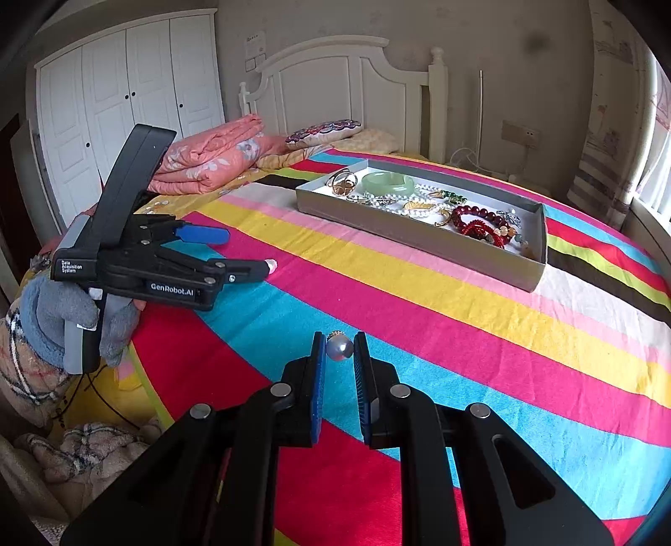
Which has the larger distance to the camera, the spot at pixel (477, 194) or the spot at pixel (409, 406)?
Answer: spot at pixel (477, 194)
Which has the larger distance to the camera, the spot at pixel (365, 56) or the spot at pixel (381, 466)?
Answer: spot at pixel (365, 56)
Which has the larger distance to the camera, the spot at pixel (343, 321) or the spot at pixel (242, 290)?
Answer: spot at pixel (242, 290)
